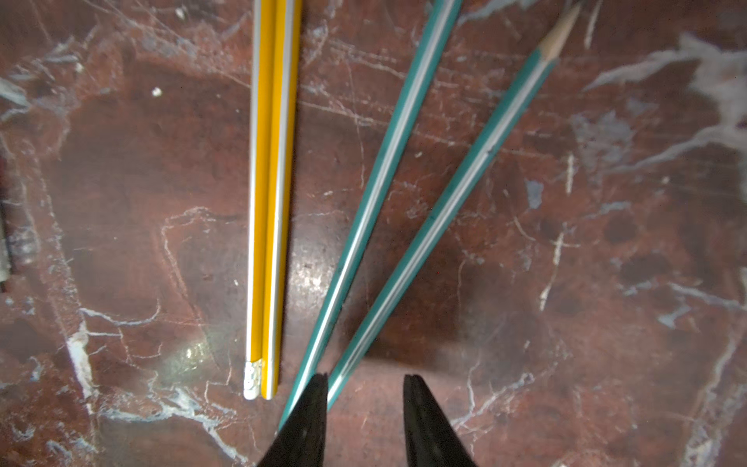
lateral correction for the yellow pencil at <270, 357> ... Left
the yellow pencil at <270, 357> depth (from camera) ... 11.1cm
